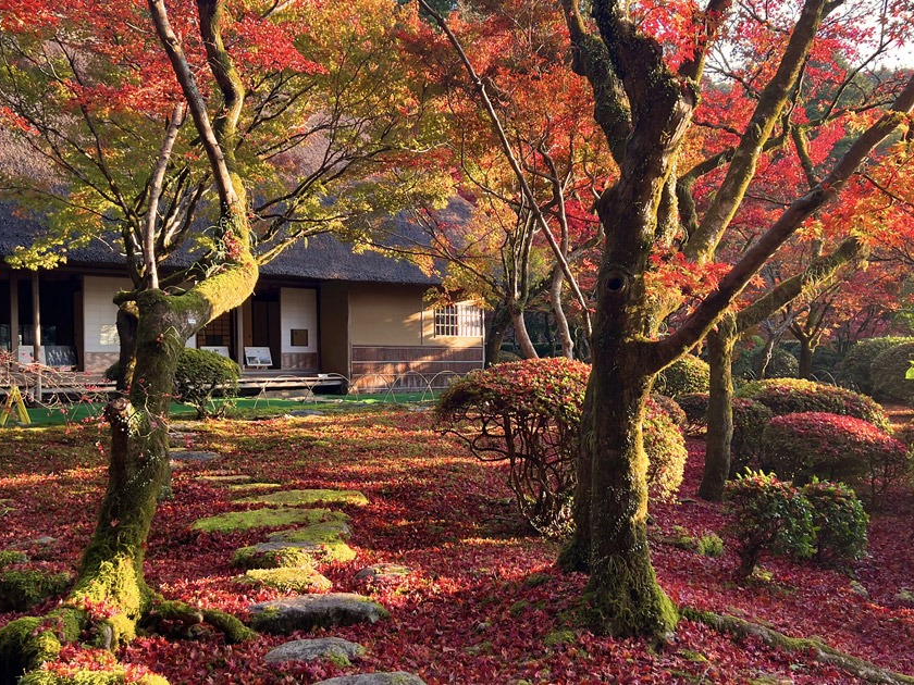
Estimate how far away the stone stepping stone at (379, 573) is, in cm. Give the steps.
Opposite edges: (357, 572), (410, 572)
Actual span ≈ 33.0 cm
Apparent span = 410 - 357 = 53 px
Focal length ≈ 770 px
Depth = focal length · actual span / apparent span = 770 · 33.0 / 53 = 479.4 cm
